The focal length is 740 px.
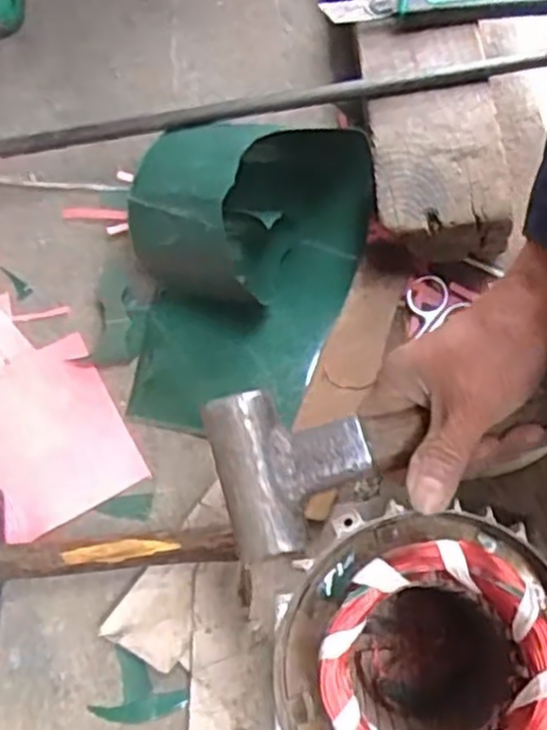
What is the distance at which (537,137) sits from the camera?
61.1 centimetres

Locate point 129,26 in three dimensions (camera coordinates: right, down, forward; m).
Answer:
(-0.124, -0.301, 0.703)

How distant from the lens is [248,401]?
15.93 inches

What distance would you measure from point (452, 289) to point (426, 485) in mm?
246

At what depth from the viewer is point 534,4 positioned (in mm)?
556

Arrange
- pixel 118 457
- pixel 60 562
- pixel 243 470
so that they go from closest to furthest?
1. pixel 243 470
2. pixel 60 562
3. pixel 118 457

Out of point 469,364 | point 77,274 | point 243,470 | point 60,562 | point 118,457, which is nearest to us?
point 469,364

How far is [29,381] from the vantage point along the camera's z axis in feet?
1.951

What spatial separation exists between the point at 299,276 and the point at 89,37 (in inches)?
12.41

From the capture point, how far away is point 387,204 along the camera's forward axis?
20.94 inches

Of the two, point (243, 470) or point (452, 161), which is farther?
point (452, 161)

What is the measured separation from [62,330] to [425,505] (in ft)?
1.184

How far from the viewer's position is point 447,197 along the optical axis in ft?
1.736

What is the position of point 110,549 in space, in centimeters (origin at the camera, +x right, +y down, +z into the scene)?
(-10.4, 12.2, 50.3)

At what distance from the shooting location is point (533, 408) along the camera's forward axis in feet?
1.263

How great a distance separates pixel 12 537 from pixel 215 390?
0.179 meters

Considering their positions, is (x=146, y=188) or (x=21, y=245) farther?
(x=21, y=245)

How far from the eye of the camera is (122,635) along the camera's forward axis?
511 millimetres

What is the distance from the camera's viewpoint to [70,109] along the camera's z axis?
2.248ft

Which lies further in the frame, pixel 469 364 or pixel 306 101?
pixel 306 101

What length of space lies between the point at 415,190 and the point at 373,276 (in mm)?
76

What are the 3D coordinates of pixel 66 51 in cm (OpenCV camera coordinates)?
(-17.7, -27.4, 69.9)

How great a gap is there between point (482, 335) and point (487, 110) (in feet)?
0.833
